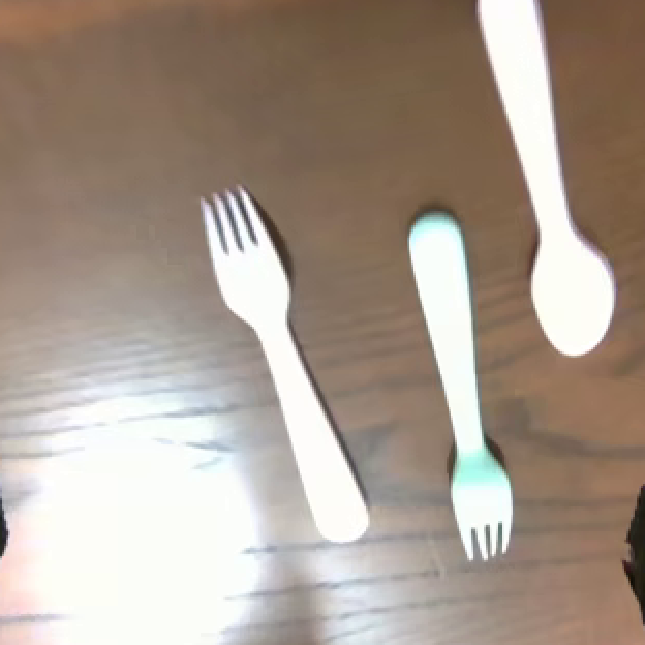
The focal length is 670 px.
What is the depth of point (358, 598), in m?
0.307
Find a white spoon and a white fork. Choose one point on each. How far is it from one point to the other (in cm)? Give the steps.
White spoon: pixel (555, 160), depth ≈ 27.5 cm
White fork: pixel (278, 354), depth ≈ 28.5 cm
Gap across the image ≈ 14.0 cm
Depth gap = 28.5 - 27.5 = 1.0 cm
Straight-line distance = √(gap across the image² + depth gap²) = √(14.0² + 1.0²) = 14.0 cm
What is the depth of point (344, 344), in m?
0.286
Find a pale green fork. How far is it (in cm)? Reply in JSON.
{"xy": [459, 377], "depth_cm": 28.9}
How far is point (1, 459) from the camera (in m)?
0.287
